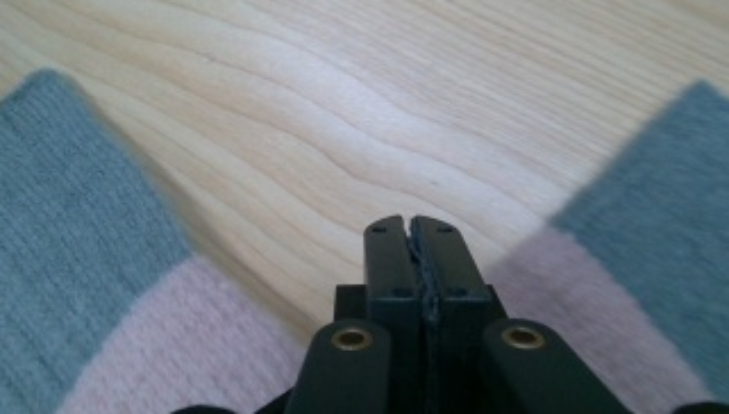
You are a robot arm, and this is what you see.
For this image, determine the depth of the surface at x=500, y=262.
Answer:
about 138 millimetres
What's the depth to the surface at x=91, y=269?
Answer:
about 141 millimetres
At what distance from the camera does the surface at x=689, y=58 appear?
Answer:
about 153 millimetres
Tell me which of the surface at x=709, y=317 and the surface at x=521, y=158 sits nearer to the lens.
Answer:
the surface at x=709, y=317
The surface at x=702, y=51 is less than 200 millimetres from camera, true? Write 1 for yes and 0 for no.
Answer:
1
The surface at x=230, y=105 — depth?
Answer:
about 166 millimetres
